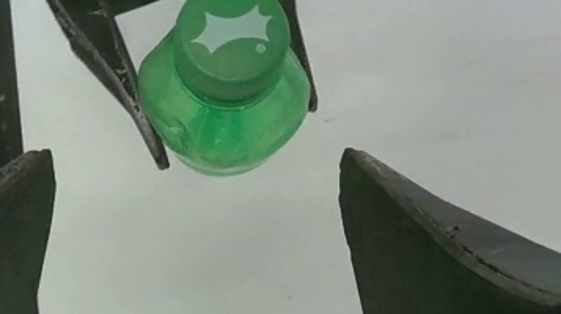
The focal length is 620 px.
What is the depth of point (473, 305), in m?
0.077
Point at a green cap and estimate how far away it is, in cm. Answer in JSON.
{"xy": [233, 33], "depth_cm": 15.3}
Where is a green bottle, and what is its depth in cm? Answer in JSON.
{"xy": [222, 83], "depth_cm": 15.5}
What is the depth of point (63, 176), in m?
0.447
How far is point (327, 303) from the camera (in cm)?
41.5
